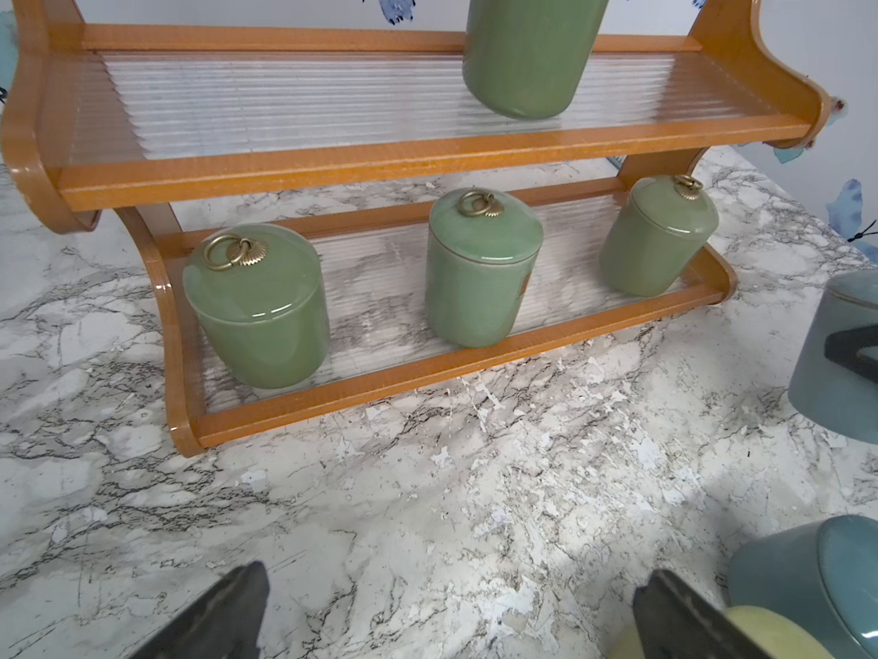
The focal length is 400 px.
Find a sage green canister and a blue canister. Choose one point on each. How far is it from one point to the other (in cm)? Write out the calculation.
Sage green canister: pixel (667, 221), depth ≈ 31.6 cm
Blue canister: pixel (839, 574), depth ≈ 20.4 cm
Offset across the image ≈ 20.9 cm
Depth offset = 31.6 - 20.4 = 11.2 cm
Straight-line distance = sqrt(offset across the image^2 + depth offset^2) = sqrt(20.9^2 + 11.2^2) = 23.7 cm
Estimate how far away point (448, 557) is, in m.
0.26
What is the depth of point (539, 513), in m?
0.28
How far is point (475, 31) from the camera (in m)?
0.22
